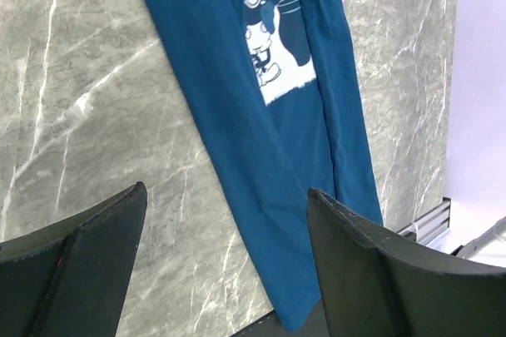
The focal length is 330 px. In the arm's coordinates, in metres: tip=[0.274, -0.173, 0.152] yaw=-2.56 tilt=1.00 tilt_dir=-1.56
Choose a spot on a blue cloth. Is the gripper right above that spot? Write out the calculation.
Blue cloth: pixel (238, 37)
Spot straight below the gripper: (118, 163)
Error right in the picture ≈ 0.102 m
Error up in the picture ≈ 0.109 m
Picture right, in the arm's axes = (cos(yaw), sin(yaw)) = (cos(-2.56), sin(-2.56)) = (-0.836, -0.549)
Picture up, in the arm's axes = (-sin(yaw), cos(yaw)) = (0.549, -0.836)
Move = error right × picture right + error up × picture up = 0.102 × (-0.836, -0.549) + 0.109 × (0.549, -0.836) = (-0.025, -0.147) m
Goal = tip + move = (0.274, -0.173) + (-0.025, -0.147) = (0.249, -0.320) m
Length of the move = √((-0.025)² + (-0.147)²) = 0.149 m
Lined up (within 0.02 m)? 0.149 ≥ 0.02, so no
